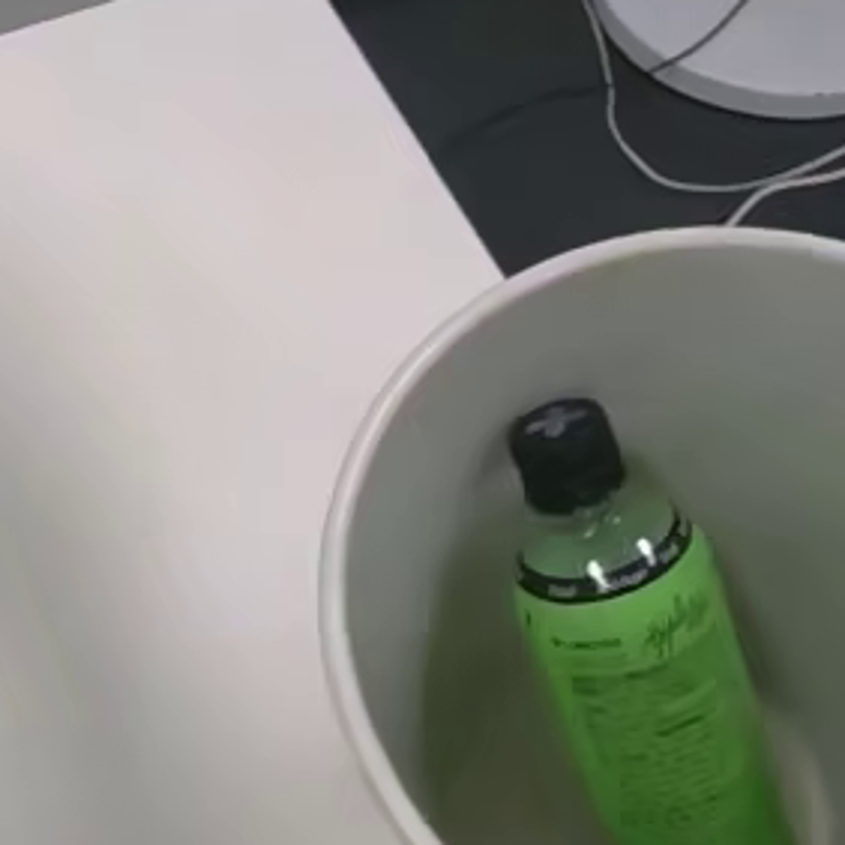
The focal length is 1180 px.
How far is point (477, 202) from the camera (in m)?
1.629
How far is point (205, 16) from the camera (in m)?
0.710
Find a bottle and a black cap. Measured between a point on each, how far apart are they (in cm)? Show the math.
Bottle: pixel (639, 645), depth ≈ 34.4 cm
Black cap: pixel (567, 453), depth ≈ 34.6 cm
Offset in the image plane ≈ 6.0 cm
Depth offset = 34.6 − 34.4 = 0.2 cm
Straight-line distance = √(offset in the image plane² + depth offset²) = √(6.0² + 0.2²) = 6.0 cm
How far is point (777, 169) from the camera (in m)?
1.654
